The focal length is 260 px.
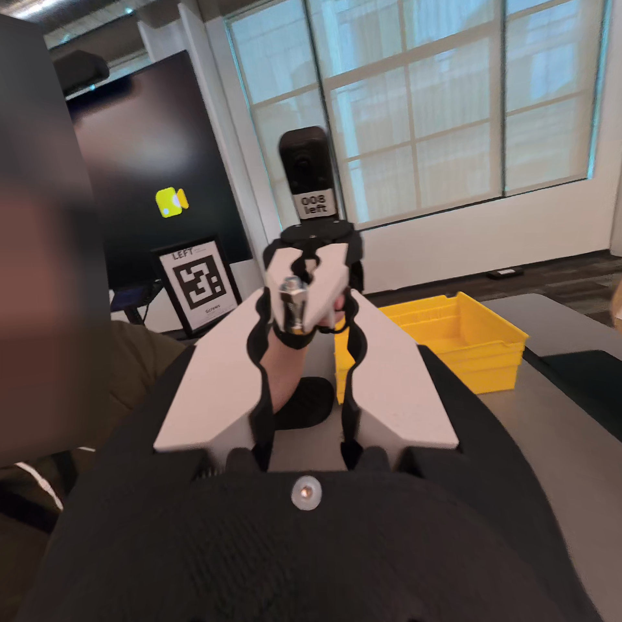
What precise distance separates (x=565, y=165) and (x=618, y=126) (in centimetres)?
40.1

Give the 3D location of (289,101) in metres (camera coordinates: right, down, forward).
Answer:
(-0.210, -2.017, 2.509)

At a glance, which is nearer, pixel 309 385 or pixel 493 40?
pixel 309 385

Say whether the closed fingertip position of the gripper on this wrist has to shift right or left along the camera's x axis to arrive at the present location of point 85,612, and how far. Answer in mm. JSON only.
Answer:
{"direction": "left", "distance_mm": 31}

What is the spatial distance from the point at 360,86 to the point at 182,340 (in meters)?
2.717

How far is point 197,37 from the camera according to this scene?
6.918 ft

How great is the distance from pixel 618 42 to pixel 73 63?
3.735 m

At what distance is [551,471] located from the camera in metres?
0.303

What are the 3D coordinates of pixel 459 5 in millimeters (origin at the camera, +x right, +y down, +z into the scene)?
(1218, -2504, 2141)

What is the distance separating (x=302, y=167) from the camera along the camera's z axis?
235 millimetres

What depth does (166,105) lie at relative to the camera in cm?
126.0

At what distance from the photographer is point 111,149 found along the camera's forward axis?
4.428 feet

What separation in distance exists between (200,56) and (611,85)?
3.379m

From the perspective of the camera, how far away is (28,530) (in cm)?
27.2

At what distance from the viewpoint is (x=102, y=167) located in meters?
1.388

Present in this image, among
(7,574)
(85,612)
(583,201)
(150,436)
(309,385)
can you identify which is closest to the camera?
(85,612)

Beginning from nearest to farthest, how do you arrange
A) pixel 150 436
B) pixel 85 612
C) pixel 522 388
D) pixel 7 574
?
pixel 85 612 → pixel 150 436 → pixel 7 574 → pixel 522 388

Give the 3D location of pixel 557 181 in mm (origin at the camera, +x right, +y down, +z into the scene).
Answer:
(2352, -1235, 2491)

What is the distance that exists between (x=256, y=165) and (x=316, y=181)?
2.832 meters

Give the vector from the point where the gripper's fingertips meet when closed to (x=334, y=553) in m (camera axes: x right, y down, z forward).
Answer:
(0.005, 0.053, -0.110)

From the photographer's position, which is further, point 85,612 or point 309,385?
point 309,385

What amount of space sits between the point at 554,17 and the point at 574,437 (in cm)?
348.4

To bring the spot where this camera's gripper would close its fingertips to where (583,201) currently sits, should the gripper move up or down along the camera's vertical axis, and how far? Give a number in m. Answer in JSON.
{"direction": "up", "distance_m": 1.020}

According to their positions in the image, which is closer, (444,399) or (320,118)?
(444,399)

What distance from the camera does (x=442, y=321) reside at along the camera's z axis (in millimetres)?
584

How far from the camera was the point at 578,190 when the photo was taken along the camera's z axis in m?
2.440

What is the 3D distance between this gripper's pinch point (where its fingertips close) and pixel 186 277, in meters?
0.837
